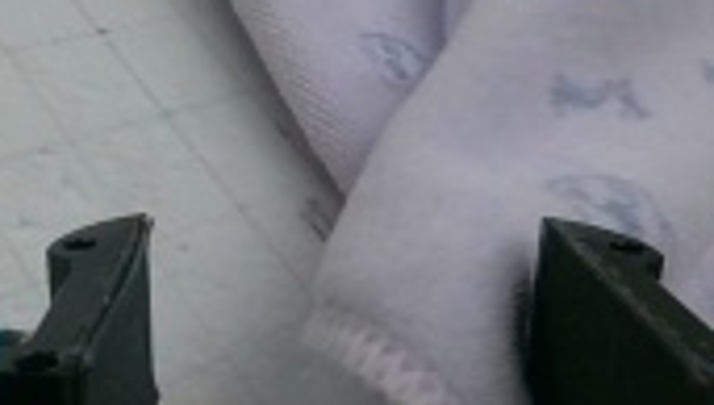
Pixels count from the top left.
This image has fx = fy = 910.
Input: Is point [210, 60] farther from the camera than point [269, 281], or is it the other way around?
a) point [210, 60]
b) point [269, 281]
Output: a
Input: I want to know how far point [219, 198] is from the camera.
a) 6.1 inches
b) 24.4 inches
c) 9.7 inches
d) 15.4 inches
Output: a
Input: Along the viewing direction, how far away is point [703, 348]?
a) 1.8 inches
b) 1.1 inches
c) 3.0 inches
d) 4.8 inches
Output: c
Input: Need the farther of point [60, 27] and point [123, 323] from the camera.
a) point [60, 27]
b) point [123, 323]
Output: a
